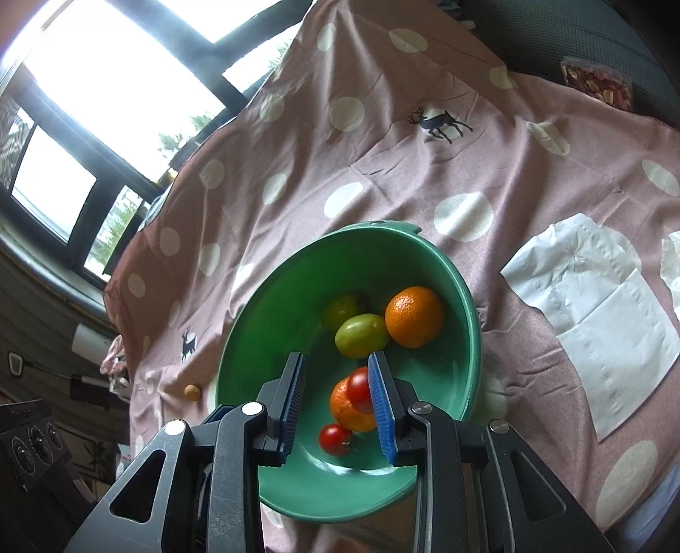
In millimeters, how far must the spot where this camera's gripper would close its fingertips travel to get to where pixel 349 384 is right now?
46

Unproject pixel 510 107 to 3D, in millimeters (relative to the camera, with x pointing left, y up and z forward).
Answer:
(-261, 281, 260)

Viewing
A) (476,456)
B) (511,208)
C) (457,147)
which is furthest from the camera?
(457,147)

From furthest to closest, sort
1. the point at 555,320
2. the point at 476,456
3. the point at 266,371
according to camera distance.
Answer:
the point at 266,371, the point at 555,320, the point at 476,456

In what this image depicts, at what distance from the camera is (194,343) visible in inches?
16.90

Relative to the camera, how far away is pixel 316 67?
37.7cm

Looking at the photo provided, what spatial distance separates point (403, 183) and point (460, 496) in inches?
12.93

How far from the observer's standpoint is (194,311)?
1.586 feet

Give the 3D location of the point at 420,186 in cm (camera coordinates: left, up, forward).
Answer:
(-9.4, 12.1, 27.4)

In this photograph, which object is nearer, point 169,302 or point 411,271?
point 411,271

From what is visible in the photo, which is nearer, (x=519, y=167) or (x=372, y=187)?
(x=519, y=167)

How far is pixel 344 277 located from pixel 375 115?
0.317m

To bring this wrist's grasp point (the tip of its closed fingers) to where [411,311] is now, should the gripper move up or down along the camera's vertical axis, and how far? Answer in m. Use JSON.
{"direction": "up", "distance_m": 0.023}

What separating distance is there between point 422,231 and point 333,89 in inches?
13.52

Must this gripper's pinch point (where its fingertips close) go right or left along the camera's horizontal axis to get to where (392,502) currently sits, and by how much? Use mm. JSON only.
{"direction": "right", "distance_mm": 21}

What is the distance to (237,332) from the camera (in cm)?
22.3

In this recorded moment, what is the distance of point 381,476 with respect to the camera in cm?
14.8

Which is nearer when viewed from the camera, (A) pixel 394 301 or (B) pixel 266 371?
(A) pixel 394 301

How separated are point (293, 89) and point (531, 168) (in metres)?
0.457

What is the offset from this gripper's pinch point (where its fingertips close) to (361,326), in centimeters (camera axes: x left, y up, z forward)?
(-1.6, 1.0, 7.2)

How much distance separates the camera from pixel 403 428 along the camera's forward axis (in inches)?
2.91

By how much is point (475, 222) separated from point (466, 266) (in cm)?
5.2

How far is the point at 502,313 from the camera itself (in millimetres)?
169

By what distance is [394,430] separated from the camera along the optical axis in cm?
7.2

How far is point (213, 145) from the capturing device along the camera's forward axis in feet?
1.578

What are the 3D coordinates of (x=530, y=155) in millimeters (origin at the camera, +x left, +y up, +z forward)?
(-210, 150, 201)

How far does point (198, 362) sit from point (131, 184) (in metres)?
1.073
